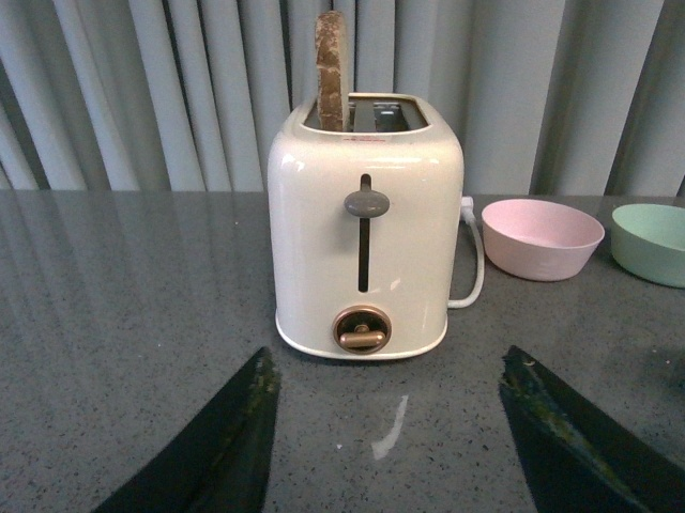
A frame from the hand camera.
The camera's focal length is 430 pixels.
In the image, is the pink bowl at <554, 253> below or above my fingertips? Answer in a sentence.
The pink bowl at <554, 253> appears above the fingertips in the image.
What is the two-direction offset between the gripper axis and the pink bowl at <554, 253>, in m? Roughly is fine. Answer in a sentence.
The sideways and vertical offset from the gripper's axis to the pink bowl at <554, 253> is 0.19 m to the right and 0.12 m down.
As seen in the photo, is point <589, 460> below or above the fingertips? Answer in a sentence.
In the photo, point <589, 460> is below the fingertips.
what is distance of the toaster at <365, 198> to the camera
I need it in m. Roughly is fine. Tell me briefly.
About 0.23 m from the camera.
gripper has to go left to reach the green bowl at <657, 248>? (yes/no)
no
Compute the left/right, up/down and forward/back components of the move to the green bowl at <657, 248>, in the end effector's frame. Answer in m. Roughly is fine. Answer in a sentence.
Go 0.29 m to the right, 0.12 m down and 0.27 m forward.
